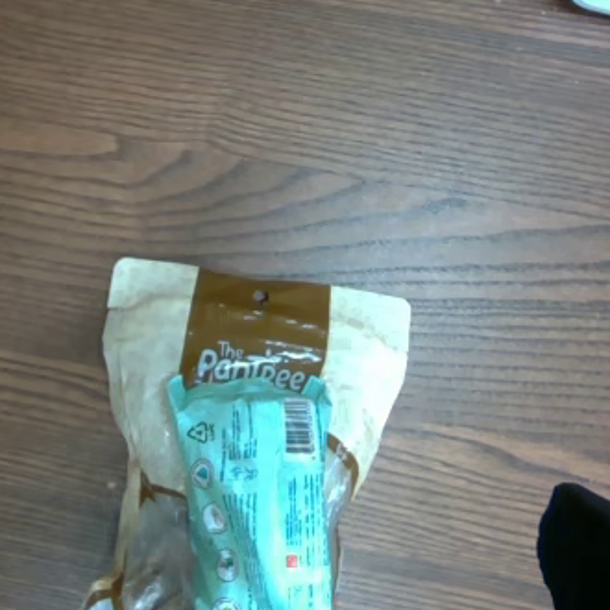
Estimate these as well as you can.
The barcode moves left: farther from gripper? True or false?

false

If the gripper's fingertips can go 40 centimetres, is the teal packet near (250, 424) close enough to reach in a straight line? True or false?

true

